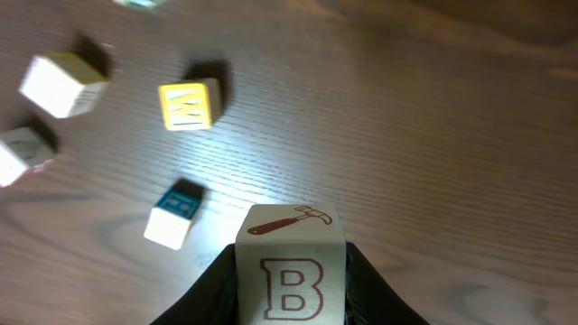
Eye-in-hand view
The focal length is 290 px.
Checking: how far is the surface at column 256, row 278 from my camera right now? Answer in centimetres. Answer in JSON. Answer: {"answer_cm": 8.1}
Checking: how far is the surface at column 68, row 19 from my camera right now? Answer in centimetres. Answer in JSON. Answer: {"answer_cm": 20.2}
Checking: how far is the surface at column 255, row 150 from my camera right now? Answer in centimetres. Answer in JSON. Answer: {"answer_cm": 22.9}
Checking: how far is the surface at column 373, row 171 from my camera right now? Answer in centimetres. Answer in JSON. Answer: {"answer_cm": 23.0}
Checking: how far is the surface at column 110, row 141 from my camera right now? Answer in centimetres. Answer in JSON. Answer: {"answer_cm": 23.4}
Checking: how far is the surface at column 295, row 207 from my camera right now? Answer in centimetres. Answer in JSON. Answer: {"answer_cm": 10.5}
